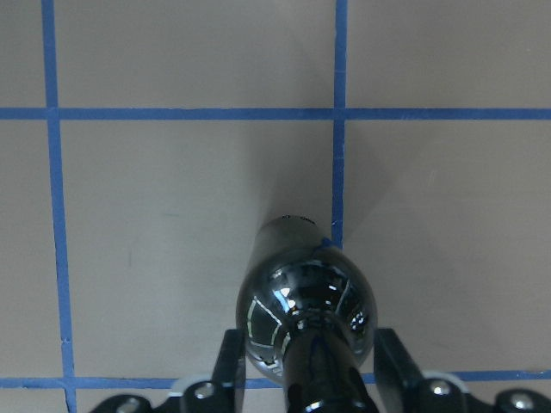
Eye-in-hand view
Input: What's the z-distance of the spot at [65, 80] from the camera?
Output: 0.329 meters
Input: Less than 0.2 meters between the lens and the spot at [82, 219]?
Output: No
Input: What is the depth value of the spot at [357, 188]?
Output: 0.348 meters
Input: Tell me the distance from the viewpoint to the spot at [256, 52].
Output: 0.331 meters
